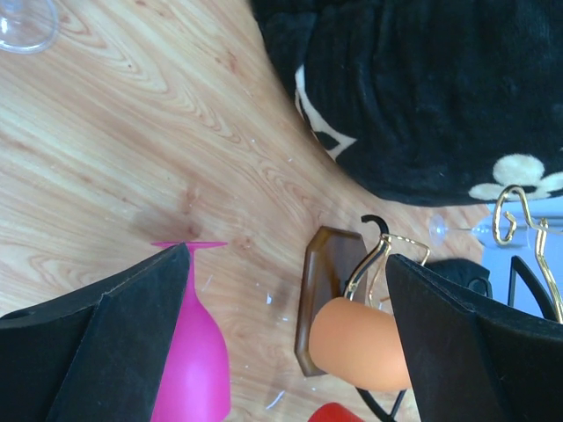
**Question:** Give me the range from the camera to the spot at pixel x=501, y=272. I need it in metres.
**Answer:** Approx. 0.910 metres

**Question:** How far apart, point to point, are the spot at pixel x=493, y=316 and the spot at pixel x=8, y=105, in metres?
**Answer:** Approx. 0.363 metres

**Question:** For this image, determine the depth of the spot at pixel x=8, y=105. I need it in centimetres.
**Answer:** Approx. 28.1 centimetres

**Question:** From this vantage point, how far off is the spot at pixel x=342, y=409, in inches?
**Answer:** Approx. 14.8 inches

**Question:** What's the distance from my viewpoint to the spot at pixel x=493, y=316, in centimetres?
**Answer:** Approx. 7.8 centimetres

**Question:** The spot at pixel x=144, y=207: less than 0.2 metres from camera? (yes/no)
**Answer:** No

